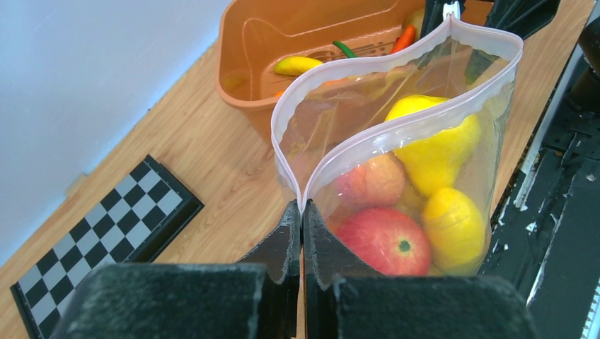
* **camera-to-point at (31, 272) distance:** 51.8 centimetres
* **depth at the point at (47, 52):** 53.4 centimetres
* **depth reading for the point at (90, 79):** 60.4 centimetres
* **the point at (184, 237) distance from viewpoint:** 52.0 centimetres
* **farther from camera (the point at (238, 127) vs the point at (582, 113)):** The point at (238, 127)
